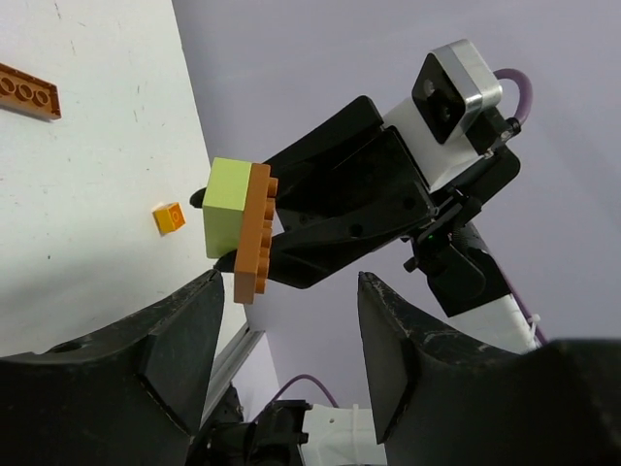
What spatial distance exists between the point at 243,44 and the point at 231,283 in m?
0.43

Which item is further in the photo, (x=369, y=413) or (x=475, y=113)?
(x=369, y=413)

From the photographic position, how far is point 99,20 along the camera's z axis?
1.479 ft

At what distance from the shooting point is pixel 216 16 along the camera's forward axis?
0.68m

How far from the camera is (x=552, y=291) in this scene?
65.6 centimetres

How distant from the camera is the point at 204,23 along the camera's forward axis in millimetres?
687

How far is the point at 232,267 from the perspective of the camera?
0.662 ft

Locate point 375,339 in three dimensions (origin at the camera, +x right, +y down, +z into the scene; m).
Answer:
(0.021, 0.030, 0.110)

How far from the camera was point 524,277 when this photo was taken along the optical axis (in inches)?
26.19

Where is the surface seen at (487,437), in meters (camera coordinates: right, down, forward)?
(0.024, 0.026, 0.050)

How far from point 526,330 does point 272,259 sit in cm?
26.8

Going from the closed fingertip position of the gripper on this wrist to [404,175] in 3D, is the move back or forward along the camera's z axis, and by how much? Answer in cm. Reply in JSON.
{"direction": "forward", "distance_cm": 8.0}

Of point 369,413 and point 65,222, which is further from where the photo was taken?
point 369,413

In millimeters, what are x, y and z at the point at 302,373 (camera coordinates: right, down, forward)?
(-2, 289, 806)

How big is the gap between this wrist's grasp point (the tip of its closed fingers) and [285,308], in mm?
646

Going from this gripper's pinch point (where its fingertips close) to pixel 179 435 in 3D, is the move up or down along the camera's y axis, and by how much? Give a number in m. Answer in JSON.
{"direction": "down", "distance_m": 0.035}

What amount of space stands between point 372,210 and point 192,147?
0.49m

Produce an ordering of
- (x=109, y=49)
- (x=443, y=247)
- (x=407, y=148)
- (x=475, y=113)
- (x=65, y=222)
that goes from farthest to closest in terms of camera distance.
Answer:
(x=109, y=49) → (x=65, y=222) → (x=443, y=247) → (x=407, y=148) → (x=475, y=113)

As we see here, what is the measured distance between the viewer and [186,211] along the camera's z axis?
22.84 inches

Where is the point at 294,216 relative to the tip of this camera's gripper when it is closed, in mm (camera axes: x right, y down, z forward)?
(-1, -31, 122)

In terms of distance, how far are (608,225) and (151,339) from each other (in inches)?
29.90

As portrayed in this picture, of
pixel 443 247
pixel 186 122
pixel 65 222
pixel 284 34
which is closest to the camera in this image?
pixel 443 247

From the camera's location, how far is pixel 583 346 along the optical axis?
3.4 cm

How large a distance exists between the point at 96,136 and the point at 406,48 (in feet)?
1.65

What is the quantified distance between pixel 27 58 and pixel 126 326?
0.38 meters

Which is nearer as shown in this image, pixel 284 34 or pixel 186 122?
pixel 186 122

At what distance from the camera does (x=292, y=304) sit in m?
0.78
